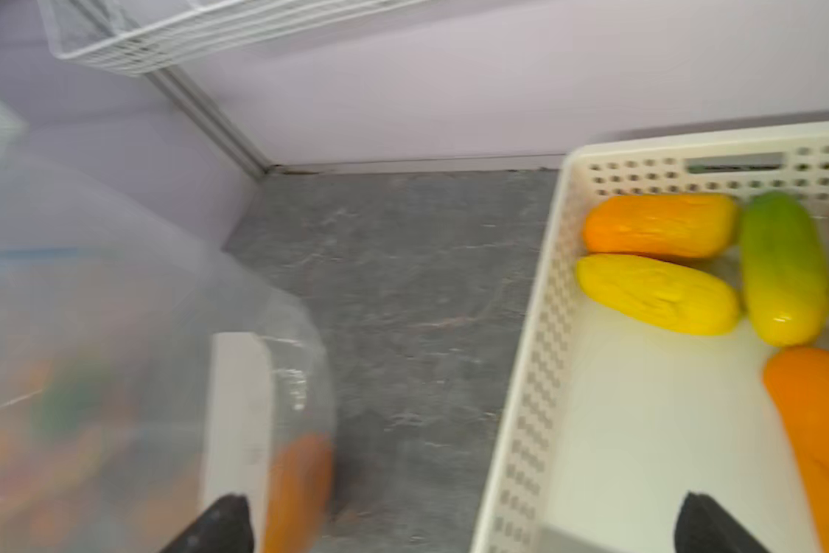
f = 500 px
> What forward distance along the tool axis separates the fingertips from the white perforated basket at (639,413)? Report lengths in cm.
approx. 21 cm
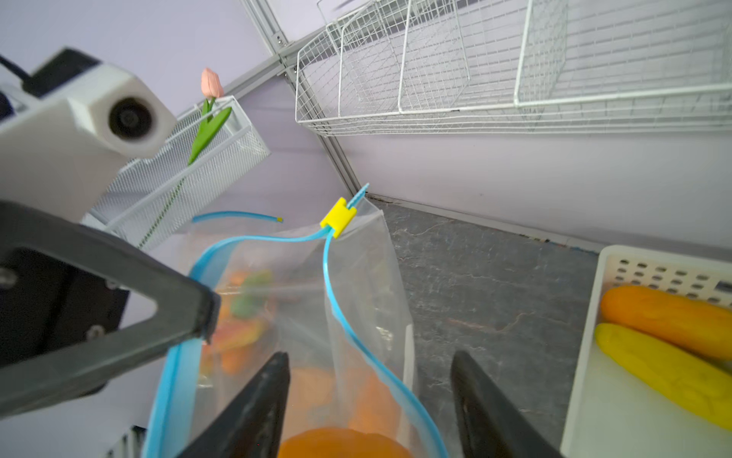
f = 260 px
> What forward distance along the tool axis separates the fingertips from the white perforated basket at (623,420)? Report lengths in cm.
approx. 9 cm
